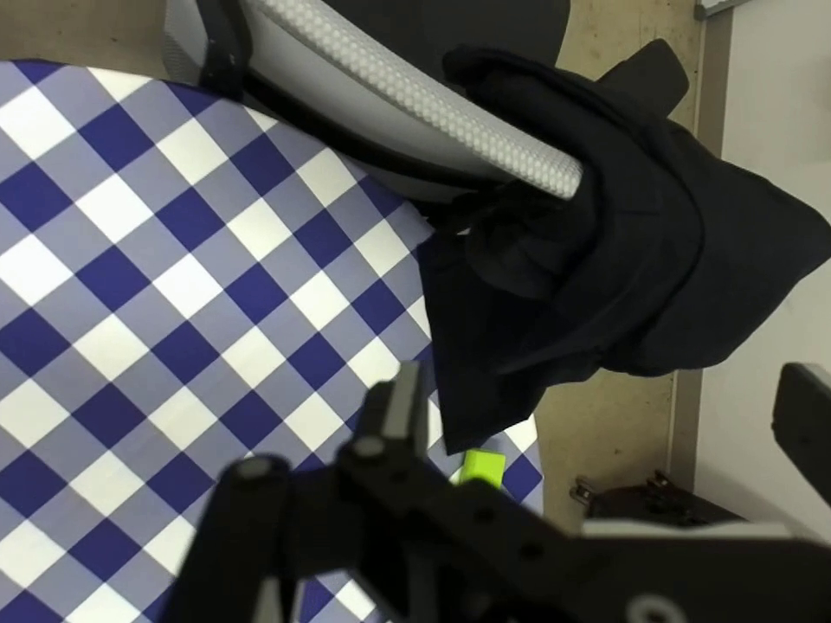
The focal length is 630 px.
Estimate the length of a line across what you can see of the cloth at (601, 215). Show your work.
True size ≈ 22.0 cm
Opposite edges: (552, 68), (654, 374)
Size in the image = sqrt((654 - 552)^2 + (374 - 68)^2) = 323 px
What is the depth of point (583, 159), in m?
0.32
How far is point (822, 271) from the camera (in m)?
1.34
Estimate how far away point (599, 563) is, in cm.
8.0
